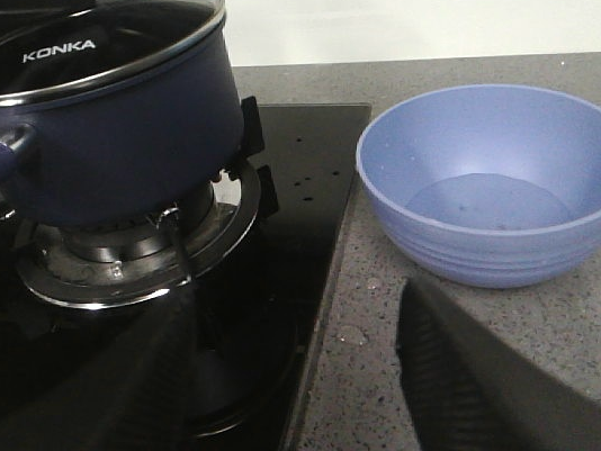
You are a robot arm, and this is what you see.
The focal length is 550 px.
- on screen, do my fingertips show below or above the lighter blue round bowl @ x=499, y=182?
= below
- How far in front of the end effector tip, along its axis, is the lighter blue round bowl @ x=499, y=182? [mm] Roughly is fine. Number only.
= 248
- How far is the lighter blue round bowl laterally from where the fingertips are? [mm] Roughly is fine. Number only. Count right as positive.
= 138
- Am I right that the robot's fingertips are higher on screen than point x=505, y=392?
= yes
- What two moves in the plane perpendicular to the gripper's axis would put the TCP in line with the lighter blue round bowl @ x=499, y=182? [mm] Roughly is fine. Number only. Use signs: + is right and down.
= (138, 70)
